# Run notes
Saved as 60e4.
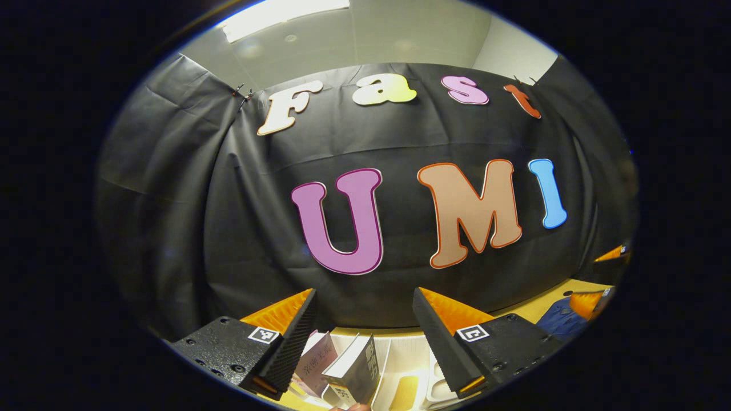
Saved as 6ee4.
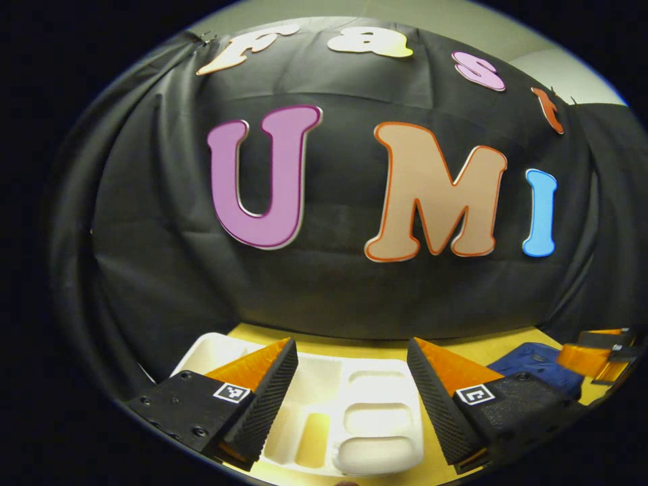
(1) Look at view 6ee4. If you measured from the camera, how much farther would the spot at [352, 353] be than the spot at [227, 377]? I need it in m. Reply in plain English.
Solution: 0.425 m behind.
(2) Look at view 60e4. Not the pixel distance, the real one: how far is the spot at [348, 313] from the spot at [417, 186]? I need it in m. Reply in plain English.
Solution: My estimate is 0.498 m.
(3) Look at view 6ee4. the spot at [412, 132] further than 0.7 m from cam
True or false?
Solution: False
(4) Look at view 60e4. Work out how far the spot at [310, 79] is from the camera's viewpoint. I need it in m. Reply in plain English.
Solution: Roughly 0.664 m.
